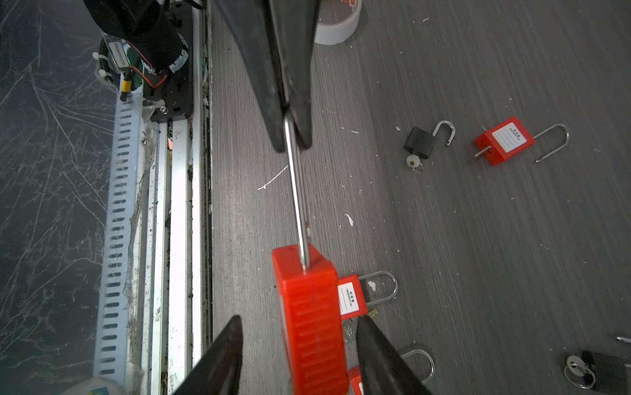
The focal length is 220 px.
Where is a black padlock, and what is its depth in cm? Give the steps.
Pixel: (419, 143)
Edges: (408, 137), (432, 148)
Size in pixels = sqrt((432 - 408)^2 + (148 - 137)^2) = 26 px
Physical size: about 3.2 cm
Distance = focal length * physical size / size in pixels = 220 * 3.2 / 26 = 27.1 cm
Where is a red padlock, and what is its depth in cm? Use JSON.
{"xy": [502, 142], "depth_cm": 26.3}
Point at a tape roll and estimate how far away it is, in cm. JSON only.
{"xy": [331, 35], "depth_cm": 32.3}
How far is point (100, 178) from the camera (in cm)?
30.7
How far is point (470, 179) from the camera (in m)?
0.28
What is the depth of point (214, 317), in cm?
26.2
